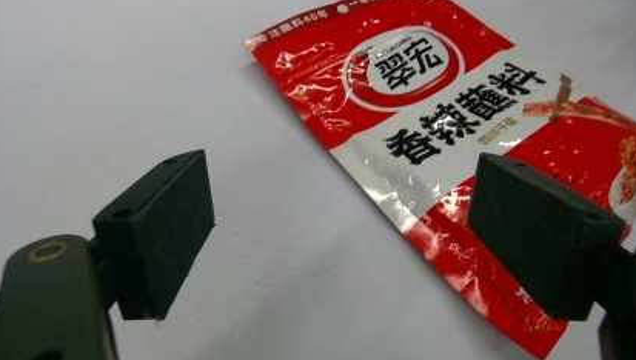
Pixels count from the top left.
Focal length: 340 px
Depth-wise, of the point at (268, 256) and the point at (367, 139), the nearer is the point at (268, 256).
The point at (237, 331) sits 136 mm from the camera.
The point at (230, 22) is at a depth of 256 mm.
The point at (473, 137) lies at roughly 174 mm from the camera.
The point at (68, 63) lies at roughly 235 mm from the camera.
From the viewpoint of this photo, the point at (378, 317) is 138 mm away.
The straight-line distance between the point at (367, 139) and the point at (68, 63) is 219 mm.
